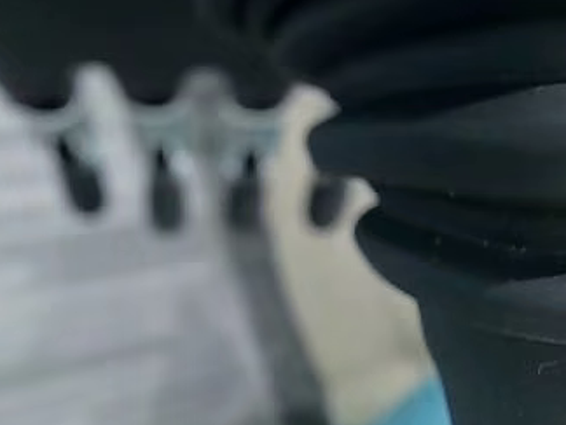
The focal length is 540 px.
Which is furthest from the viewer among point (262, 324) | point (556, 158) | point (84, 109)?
point (262, 324)

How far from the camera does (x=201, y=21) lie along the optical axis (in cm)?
9.5

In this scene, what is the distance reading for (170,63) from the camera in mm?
106

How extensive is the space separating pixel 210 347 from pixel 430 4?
0.634 meters

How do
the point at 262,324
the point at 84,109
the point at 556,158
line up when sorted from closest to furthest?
1. the point at 556,158
2. the point at 84,109
3. the point at 262,324

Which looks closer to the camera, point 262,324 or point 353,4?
point 353,4

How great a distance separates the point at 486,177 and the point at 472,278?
0.051ft

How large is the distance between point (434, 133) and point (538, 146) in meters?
0.012

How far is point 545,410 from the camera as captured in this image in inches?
3.35

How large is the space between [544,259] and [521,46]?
0.086 feet

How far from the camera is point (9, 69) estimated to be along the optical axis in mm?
103

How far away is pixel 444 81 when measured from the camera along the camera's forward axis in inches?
2.81

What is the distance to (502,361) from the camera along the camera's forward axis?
0.087 metres

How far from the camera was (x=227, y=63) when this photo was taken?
109mm

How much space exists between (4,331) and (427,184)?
24.70 inches

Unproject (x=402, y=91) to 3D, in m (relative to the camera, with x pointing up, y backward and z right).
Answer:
(0.015, -0.076, 0.015)

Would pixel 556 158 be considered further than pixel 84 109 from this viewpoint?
No

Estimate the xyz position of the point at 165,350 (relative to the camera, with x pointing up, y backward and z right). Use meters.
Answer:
(-0.167, -0.639, -0.144)

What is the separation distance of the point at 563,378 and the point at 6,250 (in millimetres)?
665

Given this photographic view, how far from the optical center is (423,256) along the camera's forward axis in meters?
0.084

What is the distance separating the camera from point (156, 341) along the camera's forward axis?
64.1 centimetres

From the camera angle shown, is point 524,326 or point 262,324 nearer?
point 524,326

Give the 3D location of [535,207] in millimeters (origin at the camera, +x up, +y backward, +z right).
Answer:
(0, -71, 30)
